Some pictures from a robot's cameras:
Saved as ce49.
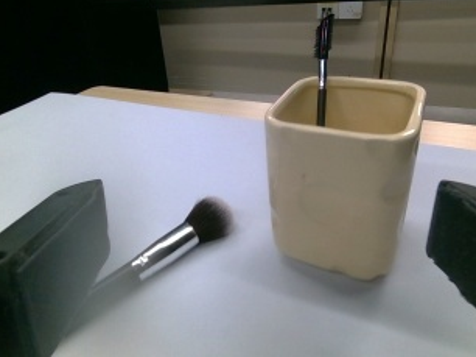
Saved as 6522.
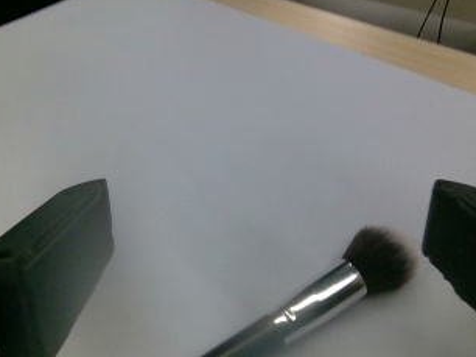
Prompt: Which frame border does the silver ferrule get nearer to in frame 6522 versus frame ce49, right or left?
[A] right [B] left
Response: [A] right

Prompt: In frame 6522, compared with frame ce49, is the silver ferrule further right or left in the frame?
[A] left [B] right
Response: [B] right

